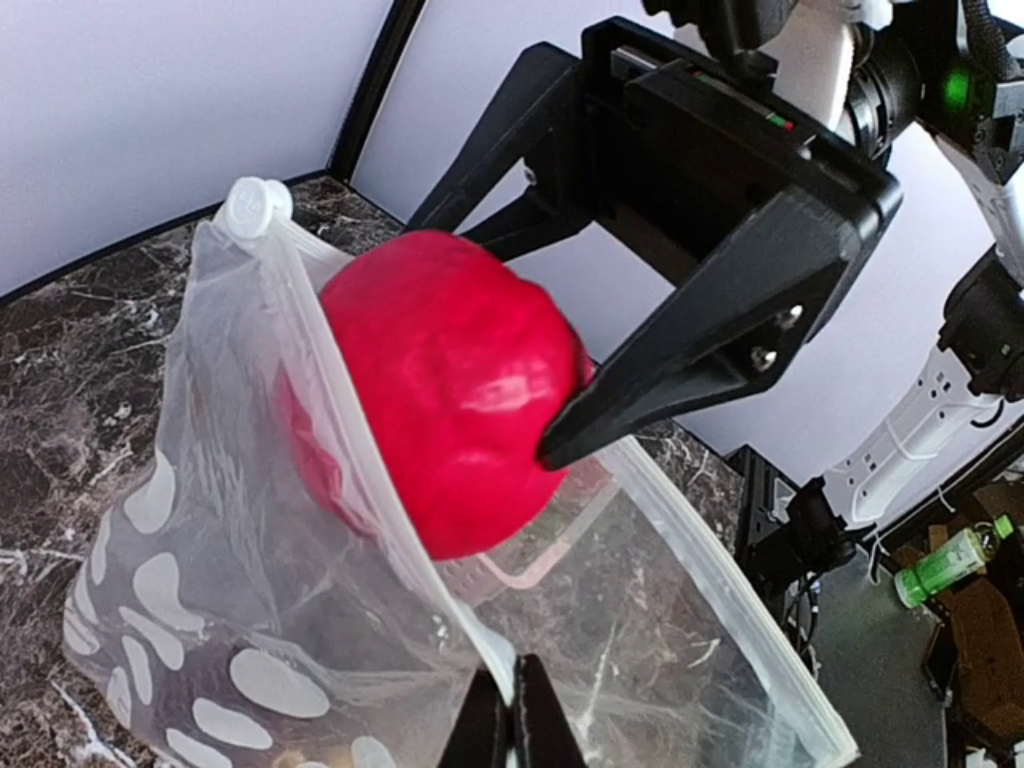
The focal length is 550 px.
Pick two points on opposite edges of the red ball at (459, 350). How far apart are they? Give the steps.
Physical size ≈ 6.8 cm
Edge pixels: (410, 234), (532, 518)
Size in the image = √((532 − 410)² + (518 − 234)²) = 309 px
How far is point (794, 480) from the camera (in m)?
0.724
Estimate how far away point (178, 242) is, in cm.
49.0
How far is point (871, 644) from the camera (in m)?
0.558
